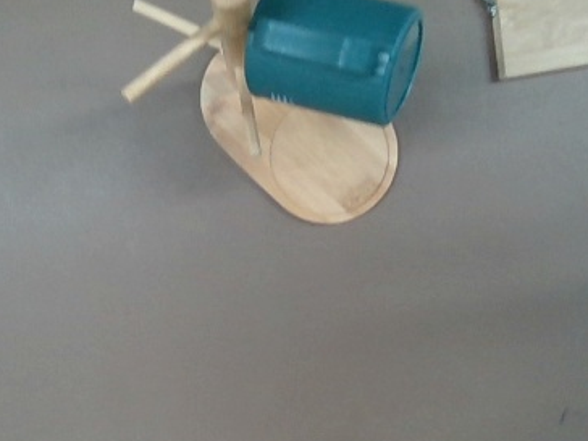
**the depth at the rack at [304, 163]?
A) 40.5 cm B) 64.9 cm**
B)

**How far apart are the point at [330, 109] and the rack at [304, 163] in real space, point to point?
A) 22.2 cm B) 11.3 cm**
A)

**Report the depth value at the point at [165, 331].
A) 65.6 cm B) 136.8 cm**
A)

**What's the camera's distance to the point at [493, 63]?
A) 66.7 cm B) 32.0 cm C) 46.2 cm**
A)

